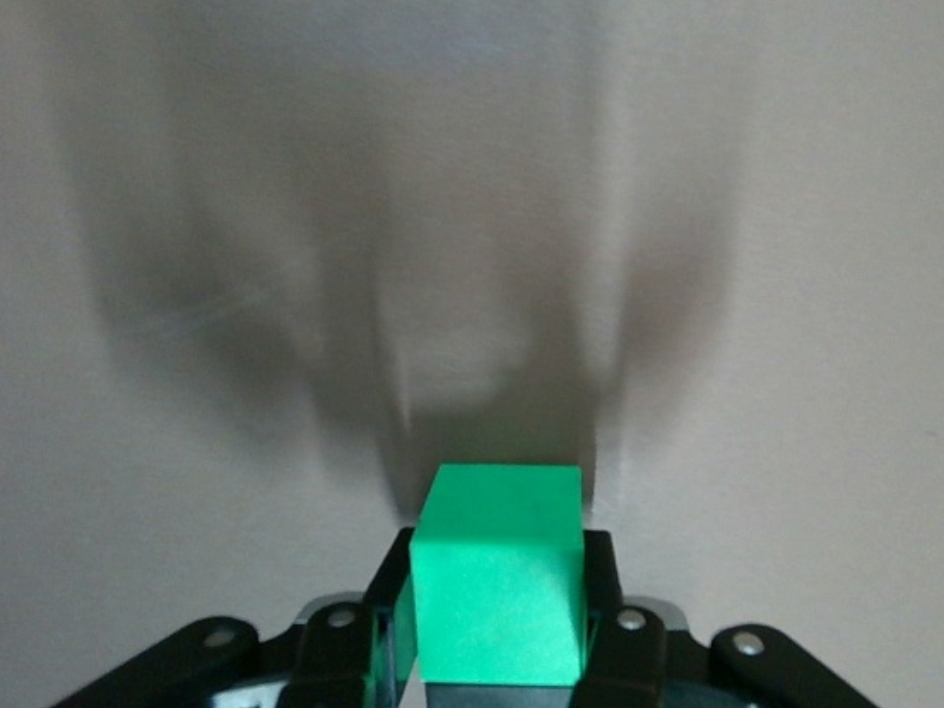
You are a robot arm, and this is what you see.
the green cube breadth: 3.2 cm.
the green cube camera depth: 12.6 cm.
object length the green cube: 4.8 cm.
